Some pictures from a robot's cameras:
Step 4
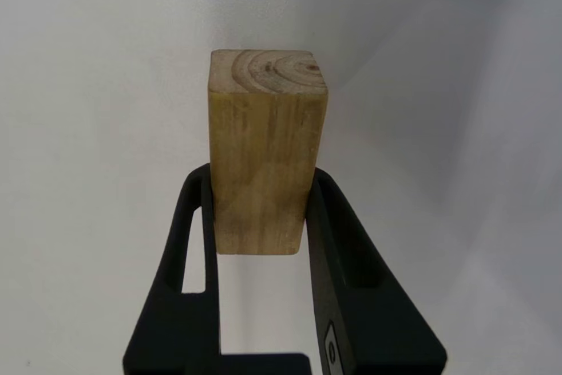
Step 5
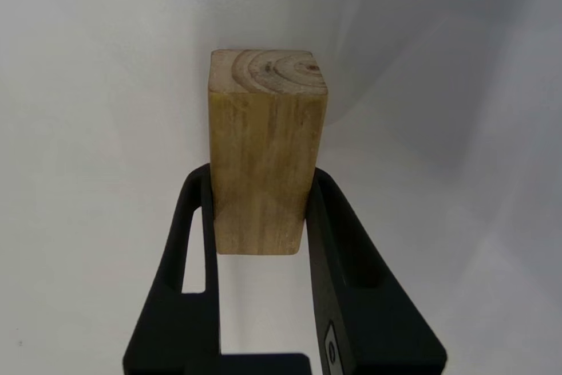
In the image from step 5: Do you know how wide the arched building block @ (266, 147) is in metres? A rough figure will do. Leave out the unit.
0.03
